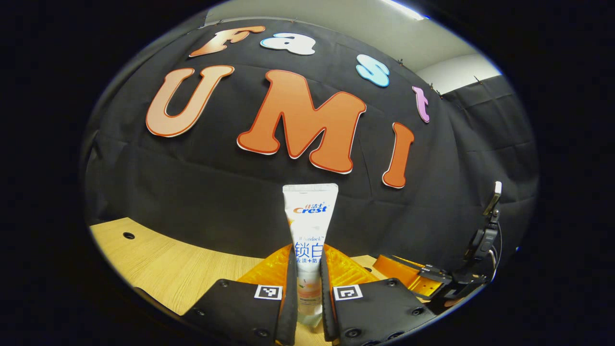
Q: Depth to point column 304, row 157, please. Answer in inches. Roughly is fine. Answer in a sentence.
A: The range from the camera to point column 304, row 157 is 18 in.
Q: Depth of point column 234, row 236 from the viewer (inches)? Roughly is fine. Answer in a sentence.
A: The range from the camera to point column 234, row 236 is 17 in.
Q: Estimate how far point column 380, row 152 lies from point column 234, row 236 in the physical scene. Answer in inches. Roughly is fine. Answer in a sentence.
A: The distance separating point column 234, row 236 and point column 380, row 152 is roughly 25 in.
Q: How much farther into the scene does point column 437, row 197 lie than point column 380, row 152 (inches)? Roughly is fine. Answer in a sentence.
A: Point column 437, row 197 is more remote from the camera than point column 380, row 152 by 5 in.
